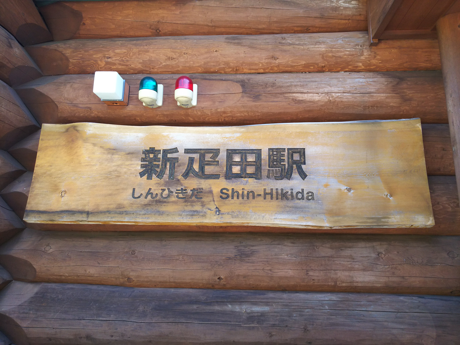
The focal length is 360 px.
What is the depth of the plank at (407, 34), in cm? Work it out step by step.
Endpoints: (381, 34), (436, 33)
Actual size ≈ 29.2 cm
Size in the image = √((436 - 381)² + (34 - 33)²) = 55 px
Depth = focal length · actual size / size in the image = 360 · 29.2 / 55 = 191.1 cm
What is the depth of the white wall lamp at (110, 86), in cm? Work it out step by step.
Endpoints: (93, 85), (124, 85)
Actual size ≈ 15.7 cm
Size in the image = 124 - 93 = 31 px
Depth = focal length · actual size / size in the image = 360 · 15.7 / 31 = 182.3 cm
